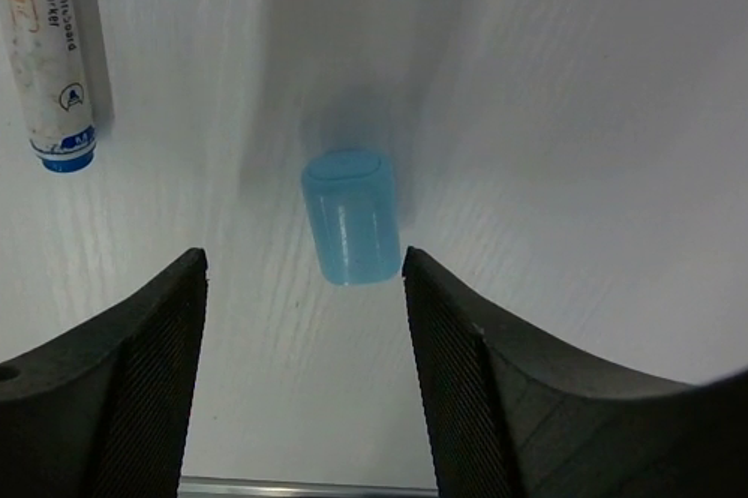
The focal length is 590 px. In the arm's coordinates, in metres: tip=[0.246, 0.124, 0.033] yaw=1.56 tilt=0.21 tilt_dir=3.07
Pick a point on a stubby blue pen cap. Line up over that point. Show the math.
Stubby blue pen cap: pixel (348, 185)
Spot straight below the gripper: (302, 221)
Gap right in the image ~ 0.012 m
Gap up in the image ~ 0.016 m
Image right, in the arm's axes = (cos(yaw), sin(yaw)) = (cos(1.56), sin(1.56)) = (0.011, 1.000)
Image up, in the arm's axes = (-sin(yaw), cos(yaw)) = (-1.000, 0.011)
Move = gap right * image right + gap up * image up = 0.012 * (0.011, 1.000) + 0.016 * (-1.000, 0.011) = (-0.016, 0.012) m
Goal = tip + move = (0.246, 0.124) + (-0.016, 0.012) = (0.230, 0.136) m
Distance to move = sqrt((-0.016)**2 + 0.012**2) = 0.02000 m
Lined up to begin with (within 0.02 m)? 0.02000 >= 0.02, so no
